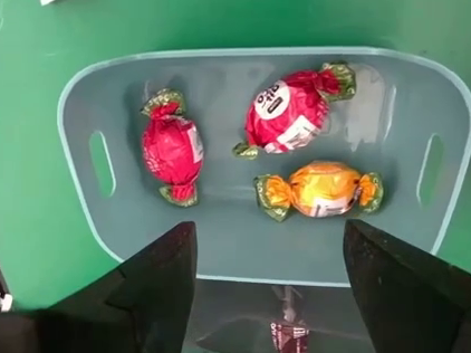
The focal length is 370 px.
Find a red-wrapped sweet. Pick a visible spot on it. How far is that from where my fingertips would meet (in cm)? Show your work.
Where the fingertips would meet: pixel (269, 244), depth ≈ 10.9 cm
Red-wrapped sweet: pixel (172, 144), depth ≈ 18.2 cm
Forward = object depth − fingertip depth = 18.2 − 10.9 = 7.3 cm
Right of the fingertips ≈ -4.1 cm
Down from the fingertips ≈ -3.7 cm
Total distance = √(forward² + right² + down²) = √(7.3² + (-4.1)² + (-3.7)²) = 9.2 cm
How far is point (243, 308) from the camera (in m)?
0.214
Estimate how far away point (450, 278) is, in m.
0.068
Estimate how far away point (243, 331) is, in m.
0.288
